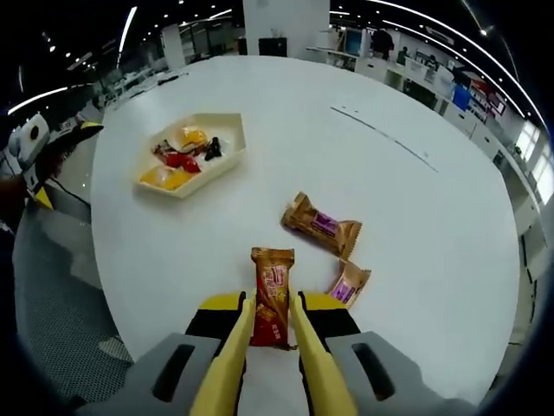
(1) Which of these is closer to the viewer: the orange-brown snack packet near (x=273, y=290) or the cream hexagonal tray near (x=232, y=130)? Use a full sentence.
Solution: The nearer to the camera, of the orange-brown snack packet near (x=273, y=290) and the cream hexagonal tray near (x=232, y=130), is the orange-brown snack packet.
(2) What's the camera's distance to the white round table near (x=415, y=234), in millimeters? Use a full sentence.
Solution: The white round table near (x=415, y=234) appears at a camera distance of 192mm.
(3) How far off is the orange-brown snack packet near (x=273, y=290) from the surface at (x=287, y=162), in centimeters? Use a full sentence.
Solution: Between the surface at (x=287, y=162) and the orange-brown snack packet near (x=273, y=290), the distance is 19.4cm.
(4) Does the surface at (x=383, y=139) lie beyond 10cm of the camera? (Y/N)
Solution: Y
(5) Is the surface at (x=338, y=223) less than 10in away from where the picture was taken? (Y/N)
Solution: Y
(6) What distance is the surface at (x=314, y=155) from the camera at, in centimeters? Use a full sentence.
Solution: In this image, the depth of the surface at (x=314, y=155) is roughly 27.7cm.
